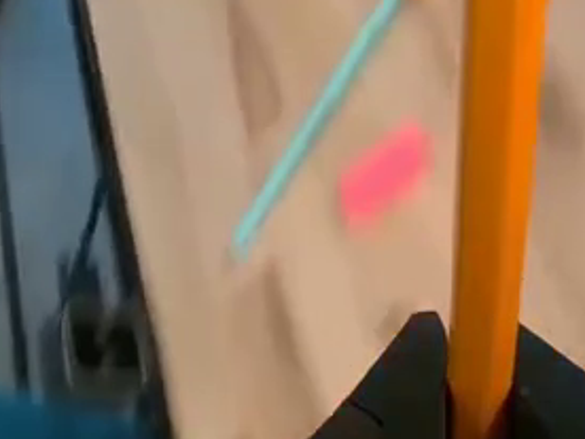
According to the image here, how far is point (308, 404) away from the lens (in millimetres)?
315

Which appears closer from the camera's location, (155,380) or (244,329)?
(244,329)

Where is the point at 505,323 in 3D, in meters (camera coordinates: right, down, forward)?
(0.023, 0.011, 0.071)

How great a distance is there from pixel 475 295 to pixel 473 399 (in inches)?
0.50

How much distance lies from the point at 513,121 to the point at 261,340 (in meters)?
0.291

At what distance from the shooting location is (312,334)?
1.059ft

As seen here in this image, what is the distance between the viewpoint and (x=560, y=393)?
0.236 feet

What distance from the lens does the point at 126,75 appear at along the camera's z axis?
1.565 feet

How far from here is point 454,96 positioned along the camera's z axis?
0.971ft

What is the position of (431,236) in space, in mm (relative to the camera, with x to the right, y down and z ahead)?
(60, 7, 289)

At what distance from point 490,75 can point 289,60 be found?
12.54 inches

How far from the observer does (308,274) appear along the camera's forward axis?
33.2 centimetres

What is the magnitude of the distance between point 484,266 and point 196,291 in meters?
0.325

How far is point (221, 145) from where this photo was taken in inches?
15.59

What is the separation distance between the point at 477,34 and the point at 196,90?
1.221 ft

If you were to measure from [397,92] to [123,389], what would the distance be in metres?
0.205

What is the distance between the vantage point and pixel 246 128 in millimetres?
384

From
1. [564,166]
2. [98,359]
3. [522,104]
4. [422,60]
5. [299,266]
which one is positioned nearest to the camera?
[522,104]

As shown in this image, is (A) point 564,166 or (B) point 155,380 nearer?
(A) point 564,166

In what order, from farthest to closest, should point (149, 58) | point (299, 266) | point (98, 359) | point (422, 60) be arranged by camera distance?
point (149, 58) → point (98, 359) → point (299, 266) → point (422, 60)

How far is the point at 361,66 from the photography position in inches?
13.25

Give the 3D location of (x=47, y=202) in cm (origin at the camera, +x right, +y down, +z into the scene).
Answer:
(-70.1, -4.9, 213.5)

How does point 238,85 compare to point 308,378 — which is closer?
point 308,378
